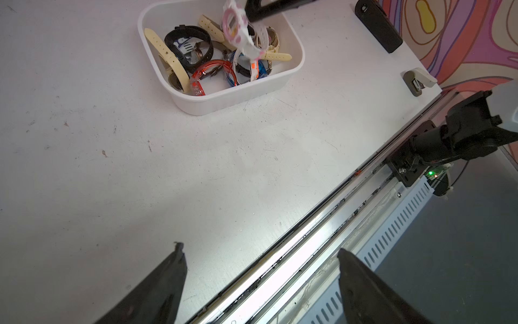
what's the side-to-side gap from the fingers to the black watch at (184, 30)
Left by 12.2 cm.

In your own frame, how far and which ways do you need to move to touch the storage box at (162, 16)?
Left by 14.6 cm; up by 14.5 cm; forward by 27.4 cm.

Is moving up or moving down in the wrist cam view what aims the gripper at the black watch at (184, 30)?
Up.

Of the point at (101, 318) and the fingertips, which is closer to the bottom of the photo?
The point at (101, 318).

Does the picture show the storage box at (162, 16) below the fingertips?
No.

